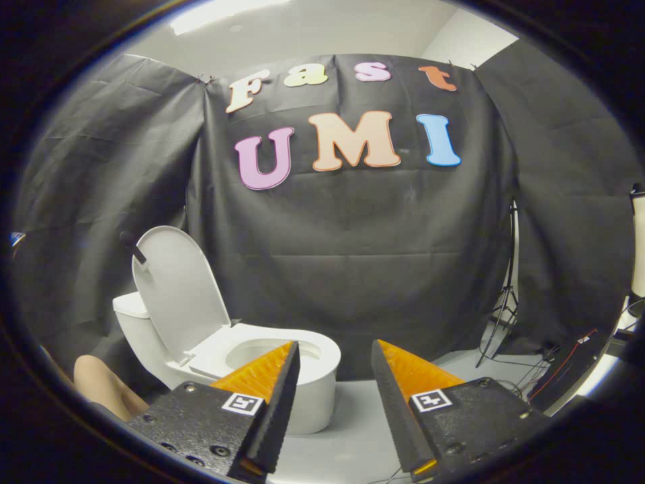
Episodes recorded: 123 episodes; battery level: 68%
For the log: distance between the point at (x=506, y=295) and pixel (x=340, y=155)?
Answer:
~79 centimeters
What is the distance between pixel (x=467, y=350) and pixel (x=435, y=115), measured point to point?
Answer:
~106 centimeters
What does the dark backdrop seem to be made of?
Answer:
It seems to be made of fabric.
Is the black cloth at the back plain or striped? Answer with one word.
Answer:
Plain
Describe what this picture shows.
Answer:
A fisheye view past two gripper fingers shows a white toilet with its lid up, in front of black cloth with colourful letters on it.
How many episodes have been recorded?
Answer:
123 episodes
Depth reading at pixel (x=308, y=177)?
Answer:
~61 centimeters
